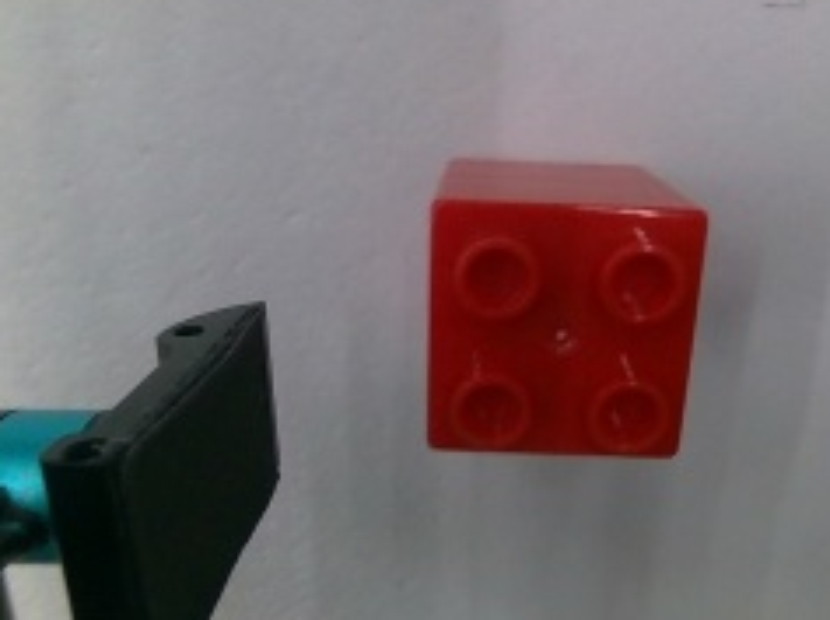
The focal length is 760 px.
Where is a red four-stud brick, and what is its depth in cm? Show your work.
Position in the image: (565, 310)
Opposite edges: (428, 303), (694, 314)
Span in the image = √((694 − 428)² + (314 − 303)²) = 266 px
Actual span ≈ 3.0 cm
Distance = focal length × actual span / span in the image = 760 × 3.0 / 266 = 8.6 cm
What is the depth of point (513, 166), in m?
0.118
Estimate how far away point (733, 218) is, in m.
0.128
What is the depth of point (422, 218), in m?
0.129
